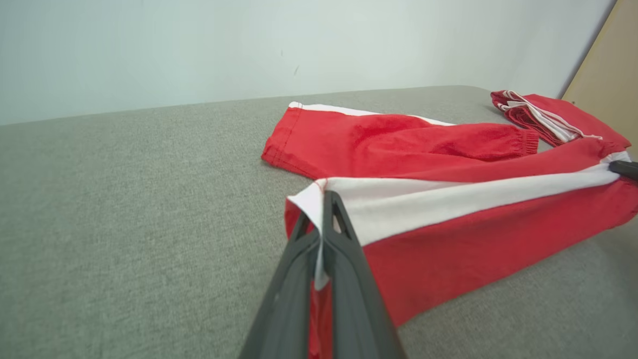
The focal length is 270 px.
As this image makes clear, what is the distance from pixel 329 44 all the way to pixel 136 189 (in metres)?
0.483

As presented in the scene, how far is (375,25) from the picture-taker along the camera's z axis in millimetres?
567

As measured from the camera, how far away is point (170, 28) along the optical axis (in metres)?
0.409

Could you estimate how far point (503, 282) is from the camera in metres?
0.185

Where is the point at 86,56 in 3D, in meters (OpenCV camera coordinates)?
(-0.355, -0.189, 0.379)

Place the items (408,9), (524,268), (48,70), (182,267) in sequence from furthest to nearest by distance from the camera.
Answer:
(408,9) → (48,70) → (524,268) → (182,267)

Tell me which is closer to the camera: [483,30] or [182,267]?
[182,267]

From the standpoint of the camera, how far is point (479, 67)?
0.768m

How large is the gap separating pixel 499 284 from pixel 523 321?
2.6cm

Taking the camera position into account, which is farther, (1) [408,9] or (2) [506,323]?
(1) [408,9]

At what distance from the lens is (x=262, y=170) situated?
0.763 feet

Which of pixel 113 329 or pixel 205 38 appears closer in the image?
pixel 113 329

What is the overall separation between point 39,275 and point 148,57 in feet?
1.291

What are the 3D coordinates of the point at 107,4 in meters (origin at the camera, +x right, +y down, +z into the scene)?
(-0.306, -0.254, 0.355)

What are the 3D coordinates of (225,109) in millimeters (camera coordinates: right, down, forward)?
(-119, -90, 334)

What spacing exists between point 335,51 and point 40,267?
56.6 cm

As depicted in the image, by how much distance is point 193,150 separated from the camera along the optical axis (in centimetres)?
24.4

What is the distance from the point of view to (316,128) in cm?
28.2

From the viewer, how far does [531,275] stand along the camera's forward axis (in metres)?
0.193

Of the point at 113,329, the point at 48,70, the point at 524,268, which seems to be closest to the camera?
the point at 113,329

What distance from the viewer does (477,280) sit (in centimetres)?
18.1

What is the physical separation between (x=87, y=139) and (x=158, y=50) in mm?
246

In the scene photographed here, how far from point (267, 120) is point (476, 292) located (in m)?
0.259
